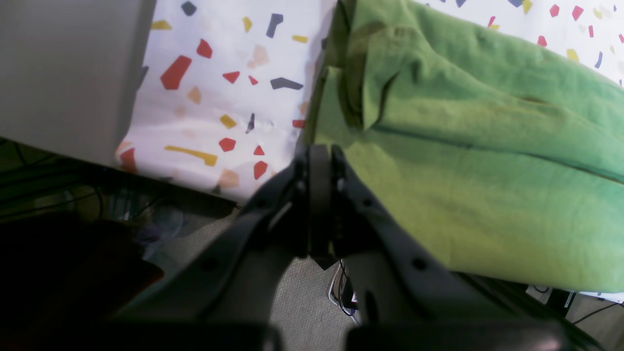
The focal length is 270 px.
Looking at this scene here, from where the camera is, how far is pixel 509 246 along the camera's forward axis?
7.66 inches

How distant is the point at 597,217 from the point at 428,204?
0.480ft

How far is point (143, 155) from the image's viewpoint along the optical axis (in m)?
0.148

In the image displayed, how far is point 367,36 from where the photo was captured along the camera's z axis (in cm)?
14.5

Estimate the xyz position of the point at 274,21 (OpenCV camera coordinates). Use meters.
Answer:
(-0.026, -0.094, 0.159)

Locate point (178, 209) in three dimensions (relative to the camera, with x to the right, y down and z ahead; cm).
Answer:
(-47.7, 10.6, 90.6)

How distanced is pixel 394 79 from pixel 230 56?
96mm

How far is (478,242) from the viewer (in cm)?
19.1

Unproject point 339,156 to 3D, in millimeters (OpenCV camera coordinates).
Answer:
(9, -9, 107)

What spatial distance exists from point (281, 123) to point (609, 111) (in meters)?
0.245

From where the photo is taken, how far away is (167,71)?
0.488 feet

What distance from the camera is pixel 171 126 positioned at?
0.502 feet

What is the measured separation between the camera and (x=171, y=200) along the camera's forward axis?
902 mm

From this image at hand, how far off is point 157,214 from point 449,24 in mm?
984

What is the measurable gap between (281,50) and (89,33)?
0.357 ft

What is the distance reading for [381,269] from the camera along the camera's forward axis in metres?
0.070

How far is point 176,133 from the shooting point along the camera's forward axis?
153 millimetres

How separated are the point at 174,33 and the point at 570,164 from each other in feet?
0.929
